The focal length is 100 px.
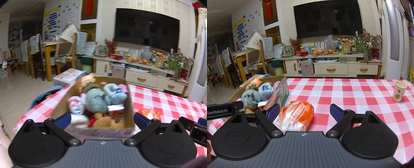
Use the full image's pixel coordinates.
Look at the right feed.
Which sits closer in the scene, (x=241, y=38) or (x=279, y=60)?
(x=279, y=60)

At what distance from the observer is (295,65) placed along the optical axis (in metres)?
1.610

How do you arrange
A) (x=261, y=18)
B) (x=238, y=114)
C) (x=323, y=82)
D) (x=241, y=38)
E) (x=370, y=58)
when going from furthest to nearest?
(x=241, y=38) → (x=261, y=18) → (x=370, y=58) → (x=323, y=82) → (x=238, y=114)

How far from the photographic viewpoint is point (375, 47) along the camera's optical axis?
126.0 cm

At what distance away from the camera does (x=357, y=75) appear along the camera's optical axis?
4.679 feet

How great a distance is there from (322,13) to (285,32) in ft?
2.662

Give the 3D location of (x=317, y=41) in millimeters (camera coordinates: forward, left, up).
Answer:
(1597, -209, 709)

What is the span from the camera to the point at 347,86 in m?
0.474

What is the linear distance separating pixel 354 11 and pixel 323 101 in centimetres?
160.4

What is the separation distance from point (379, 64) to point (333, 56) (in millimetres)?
765

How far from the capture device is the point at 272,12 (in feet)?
5.076

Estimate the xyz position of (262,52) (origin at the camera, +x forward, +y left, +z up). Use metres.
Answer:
(1.523, 0.742, 0.507)

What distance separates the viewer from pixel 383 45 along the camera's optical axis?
1017 millimetres

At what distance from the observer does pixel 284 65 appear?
1.688m

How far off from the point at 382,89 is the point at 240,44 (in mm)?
3182

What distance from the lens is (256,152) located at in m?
0.037

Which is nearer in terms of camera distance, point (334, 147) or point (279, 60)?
point (334, 147)

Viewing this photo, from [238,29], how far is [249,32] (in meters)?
0.585

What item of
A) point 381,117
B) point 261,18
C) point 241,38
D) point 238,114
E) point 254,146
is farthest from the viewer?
point 241,38

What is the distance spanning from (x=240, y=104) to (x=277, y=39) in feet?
6.534

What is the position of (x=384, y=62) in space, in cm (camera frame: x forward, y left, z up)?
(106.9, -120.9, 28.6)

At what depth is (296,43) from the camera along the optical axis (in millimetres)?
1650

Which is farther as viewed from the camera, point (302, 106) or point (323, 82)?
point (323, 82)
